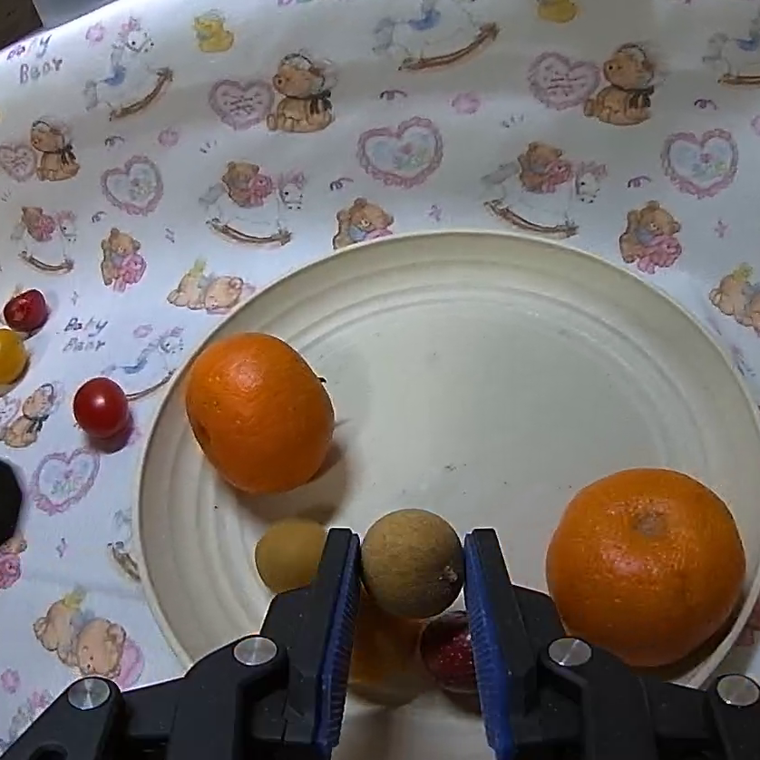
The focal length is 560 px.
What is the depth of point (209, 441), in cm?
15.3
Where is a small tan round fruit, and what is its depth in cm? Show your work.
Position in the image: (409, 549)
Edges: (413, 509), (413, 618)
Span in the image = 618 − 509 = 109 px
True span ≈ 2.4 cm
Depth = focal length × true span ÷ span in the image = 560 × 2.4 ÷ 109 = 12.3 cm
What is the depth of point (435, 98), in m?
0.200
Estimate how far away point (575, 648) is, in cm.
7.9
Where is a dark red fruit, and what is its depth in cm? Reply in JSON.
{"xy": [102, 409], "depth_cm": 19.4}
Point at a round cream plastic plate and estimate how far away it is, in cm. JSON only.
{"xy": [494, 373], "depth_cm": 19.8}
